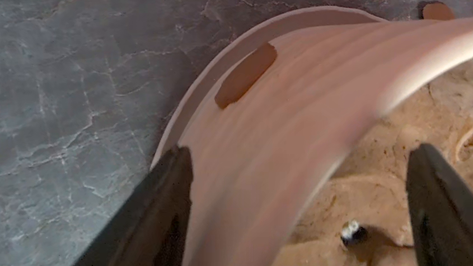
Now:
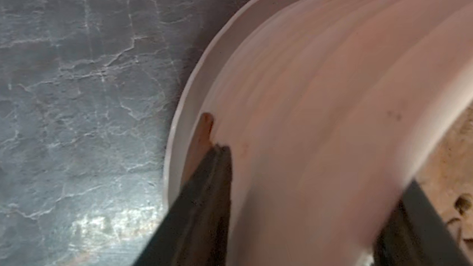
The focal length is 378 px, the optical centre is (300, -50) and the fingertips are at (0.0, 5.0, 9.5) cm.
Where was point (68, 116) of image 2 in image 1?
[30, 205]
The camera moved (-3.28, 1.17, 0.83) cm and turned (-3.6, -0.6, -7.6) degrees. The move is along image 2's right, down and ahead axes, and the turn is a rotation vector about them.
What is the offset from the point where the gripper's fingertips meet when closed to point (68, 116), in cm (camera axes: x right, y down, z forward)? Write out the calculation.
In image 1: (30, 205)
Lens distortion: small
Without the rotation = (30, 205) rotated by (3.6, 0.6, 7.6) degrees = (17, 135)
Disparity in x = 17 − 68 = -51 px
Pixels from centre = 17 − 300 = -283 px
Depth = (focal length × move right − pixels from centre × move ahead) ÷ disparity = (378 × (-3.28) − (-283) × 0.83) ÷ (-51) = (-1239.84 − (-234.89)) ÷ (-51) = -1004.95 ÷ (-51) = 19.7 cm
Right of the camera ≈ -12.2 cm
Down from the camera ≈ 8.1 cm
From the fingertips = (right, down, depth) − fingertips = (-12.2, 8.1, 19.7) − (0.0, 5.0, 9.5) = (-12.2, 3.1, 10.2) cm
If I closed now, would that point be between the fingertips? no
